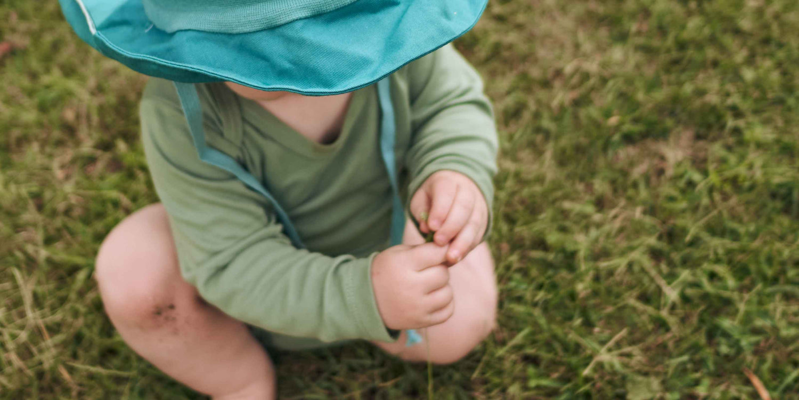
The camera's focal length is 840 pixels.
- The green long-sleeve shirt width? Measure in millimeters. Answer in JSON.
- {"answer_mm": 240}
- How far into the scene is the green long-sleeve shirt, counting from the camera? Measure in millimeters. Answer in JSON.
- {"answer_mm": 633}
